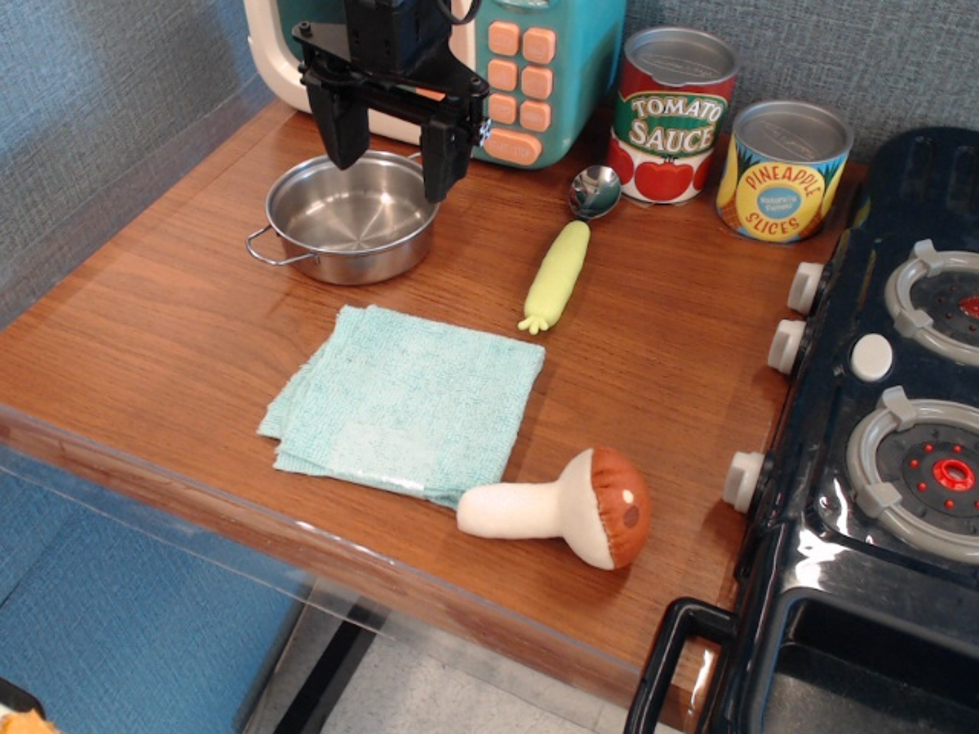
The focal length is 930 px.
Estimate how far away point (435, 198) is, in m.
0.458
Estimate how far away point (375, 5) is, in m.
0.393
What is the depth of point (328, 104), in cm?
44.8
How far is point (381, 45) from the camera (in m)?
0.408
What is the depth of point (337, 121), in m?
0.458
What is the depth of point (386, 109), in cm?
44.3
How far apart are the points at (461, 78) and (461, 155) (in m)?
0.050
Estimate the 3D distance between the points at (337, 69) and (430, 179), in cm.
6.9
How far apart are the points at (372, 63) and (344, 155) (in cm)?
6.8
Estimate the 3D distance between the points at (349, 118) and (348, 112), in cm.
0.3
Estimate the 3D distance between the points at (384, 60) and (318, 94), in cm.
4.8
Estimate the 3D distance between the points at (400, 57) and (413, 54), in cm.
1.0
